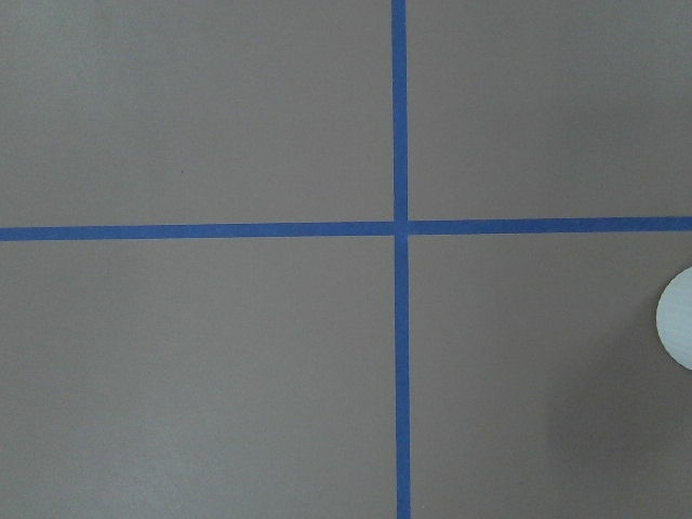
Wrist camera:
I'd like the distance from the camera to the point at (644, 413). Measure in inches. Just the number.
13.7
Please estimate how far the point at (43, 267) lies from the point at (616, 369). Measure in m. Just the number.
0.422
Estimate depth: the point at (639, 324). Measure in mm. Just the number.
346
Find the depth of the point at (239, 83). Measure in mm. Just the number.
358
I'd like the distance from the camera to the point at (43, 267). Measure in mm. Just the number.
377
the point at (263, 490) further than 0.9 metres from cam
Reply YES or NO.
NO
